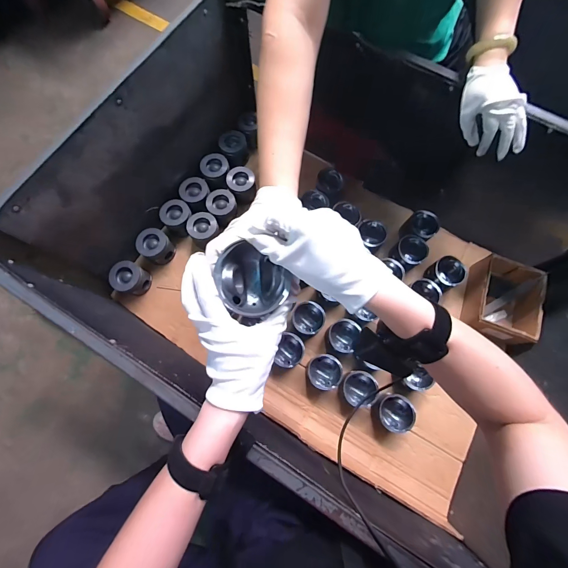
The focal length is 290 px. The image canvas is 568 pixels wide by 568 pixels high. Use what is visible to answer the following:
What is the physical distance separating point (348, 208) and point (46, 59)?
1.930m

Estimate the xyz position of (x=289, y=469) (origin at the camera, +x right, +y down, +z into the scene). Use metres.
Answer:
(0.007, 0.248, 0.393)

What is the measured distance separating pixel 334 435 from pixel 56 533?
0.592m

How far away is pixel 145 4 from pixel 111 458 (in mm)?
2295

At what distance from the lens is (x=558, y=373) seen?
62.3 cm

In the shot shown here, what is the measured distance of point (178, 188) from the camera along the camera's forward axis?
0.869 m

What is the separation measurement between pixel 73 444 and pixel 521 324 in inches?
54.94

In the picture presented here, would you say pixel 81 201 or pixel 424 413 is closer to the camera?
pixel 81 201

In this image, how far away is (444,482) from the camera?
703 millimetres

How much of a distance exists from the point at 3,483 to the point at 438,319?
4.405ft

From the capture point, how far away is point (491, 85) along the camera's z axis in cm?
52.5

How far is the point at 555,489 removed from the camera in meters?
0.224

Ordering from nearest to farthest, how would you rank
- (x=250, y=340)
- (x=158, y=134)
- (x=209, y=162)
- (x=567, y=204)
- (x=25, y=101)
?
(x=250, y=340) → (x=158, y=134) → (x=209, y=162) → (x=567, y=204) → (x=25, y=101)

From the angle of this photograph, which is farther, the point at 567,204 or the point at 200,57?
the point at 567,204

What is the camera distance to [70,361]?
108.9 centimetres

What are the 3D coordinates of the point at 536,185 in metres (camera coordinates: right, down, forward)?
(0.878, -0.342, 1.025)

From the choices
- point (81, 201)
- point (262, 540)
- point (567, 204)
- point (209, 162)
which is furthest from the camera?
point (567, 204)

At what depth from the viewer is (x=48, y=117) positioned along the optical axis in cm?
122.5

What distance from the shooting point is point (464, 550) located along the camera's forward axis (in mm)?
542

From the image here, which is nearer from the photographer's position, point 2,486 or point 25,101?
point 2,486

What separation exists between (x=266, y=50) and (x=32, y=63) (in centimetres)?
202.2

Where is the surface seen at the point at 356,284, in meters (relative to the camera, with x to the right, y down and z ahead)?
(0.068, 0.000, 0.279)

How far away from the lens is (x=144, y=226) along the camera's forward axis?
2.742ft
